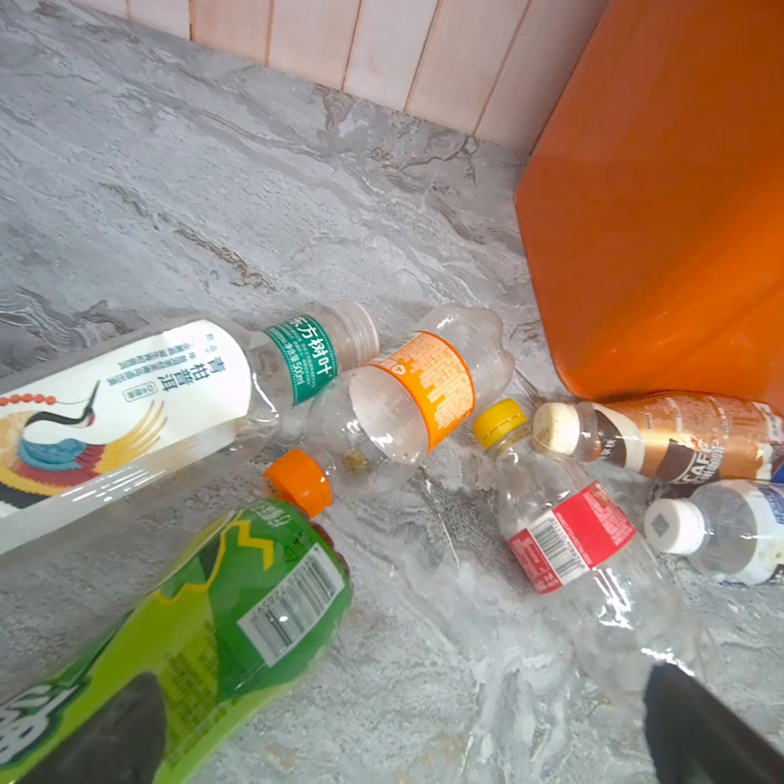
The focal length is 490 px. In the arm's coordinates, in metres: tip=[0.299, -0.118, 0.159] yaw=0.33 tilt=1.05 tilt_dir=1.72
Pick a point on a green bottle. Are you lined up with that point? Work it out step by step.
Green bottle: pixel (205, 630)
Going straight down, the gripper lands at: (294, 729)
Gap right in the image ≈ -0.041 m
Gap up in the image ≈ 0.023 m
Image right, in the arm's axes = (cos(yaw), sin(yaw)) = (cos(0.33), sin(0.33)) = (0.946, 0.324)
Image up, in the arm's axes = (-sin(yaw), cos(yaw)) = (-0.324, 0.946)
Move = gap right × image right + gap up × image up = -0.041 × (0.946, 0.324) + 0.023 × (-0.324, 0.946) = (-0.046, 0.008) m
New position = tip + move = (0.299, -0.118) + (-0.046, 0.008) = (0.253, -0.110) m
Length of the move = √((-0.046)² + 0.008²) = 0.047 m
Lined up (within 0.02 m)? 0.047 ≥ 0.02, so no
